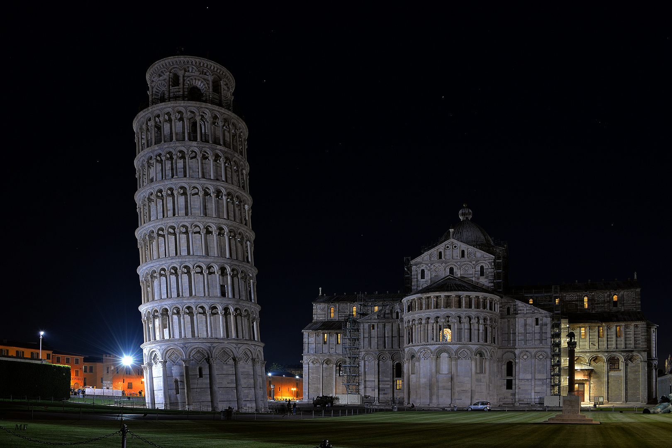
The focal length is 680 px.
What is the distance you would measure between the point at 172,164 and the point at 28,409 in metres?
30.0

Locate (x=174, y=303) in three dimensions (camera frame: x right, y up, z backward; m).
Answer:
(-15.43, -7.64, -64.94)

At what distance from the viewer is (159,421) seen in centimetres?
4050

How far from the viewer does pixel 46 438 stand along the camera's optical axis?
1041 inches

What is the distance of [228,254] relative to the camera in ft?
223

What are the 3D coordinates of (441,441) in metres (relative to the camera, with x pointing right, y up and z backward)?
(4.50, -9.26, -28.92)

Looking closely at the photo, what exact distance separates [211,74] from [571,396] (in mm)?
47654

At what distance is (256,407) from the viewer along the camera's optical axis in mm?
66500

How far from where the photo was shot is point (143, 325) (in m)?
68.4

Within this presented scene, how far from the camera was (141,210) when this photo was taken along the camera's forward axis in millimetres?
70125

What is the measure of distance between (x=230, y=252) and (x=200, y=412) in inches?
710

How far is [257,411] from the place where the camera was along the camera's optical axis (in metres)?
65.5

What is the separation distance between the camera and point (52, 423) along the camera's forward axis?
34.8m

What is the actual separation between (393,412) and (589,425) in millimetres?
27652

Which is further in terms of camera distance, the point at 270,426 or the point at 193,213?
the point at 193,213

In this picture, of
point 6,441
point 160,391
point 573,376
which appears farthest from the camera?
point 160,391

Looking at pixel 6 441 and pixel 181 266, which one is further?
pixel 181 266

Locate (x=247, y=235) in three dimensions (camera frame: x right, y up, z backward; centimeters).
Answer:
(-933, -121, -7181)

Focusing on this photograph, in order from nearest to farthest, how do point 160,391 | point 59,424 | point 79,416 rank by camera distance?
point 59,424, point 79,416, point 160,391

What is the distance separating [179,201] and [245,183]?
8675mm

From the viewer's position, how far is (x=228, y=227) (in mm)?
68500

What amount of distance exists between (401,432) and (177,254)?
123ft

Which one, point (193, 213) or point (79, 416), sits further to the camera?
point (193, 213)
